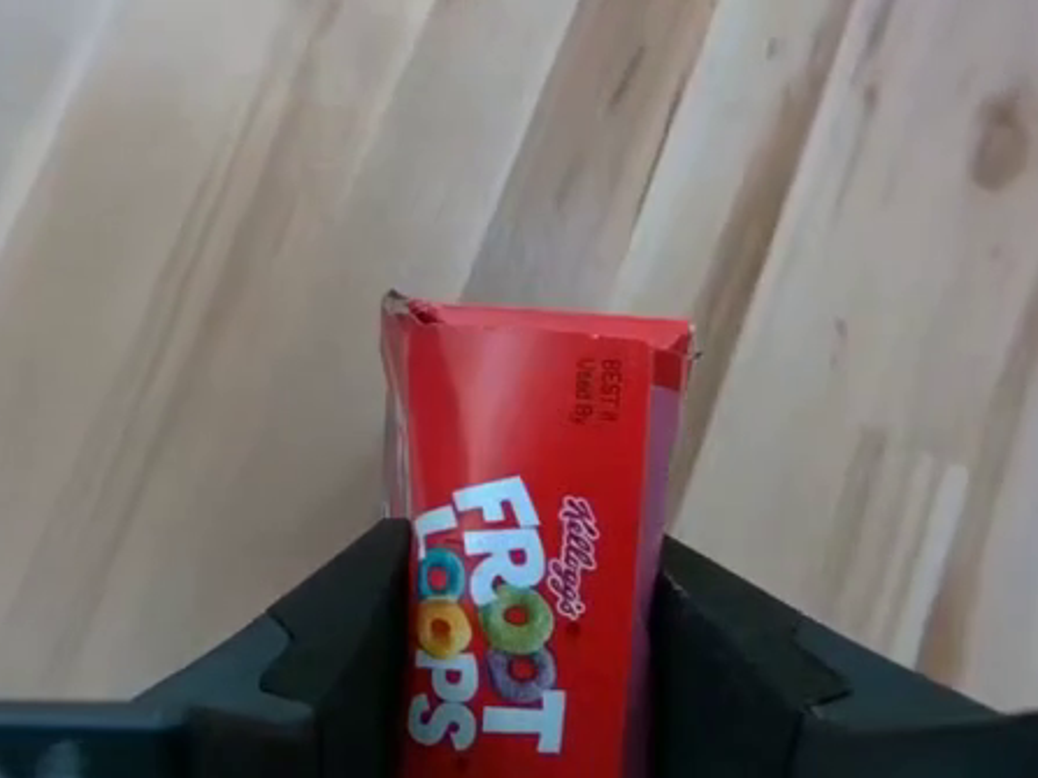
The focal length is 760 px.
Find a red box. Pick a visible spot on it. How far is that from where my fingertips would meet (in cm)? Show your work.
Where the fingertips would meet: at (520, 556), depth ≈ 11.0 cm
Red box: at (535, 393), depth ≈ 8.3 cm
Forward = object depth - fingertip depth = 8.3 - 11.0 = -2.7 cm
Right of the fingertips ≈ -0.1 cm
Down from the fingertips ≈ -2.2 cm
Distance = √(forward² + right² + down²) = √((-2.7)² + (-0.1)² + (-2.2)²) = 3.5 cm
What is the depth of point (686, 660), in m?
0.079
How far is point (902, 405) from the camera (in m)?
0.244
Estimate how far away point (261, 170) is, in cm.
23.3
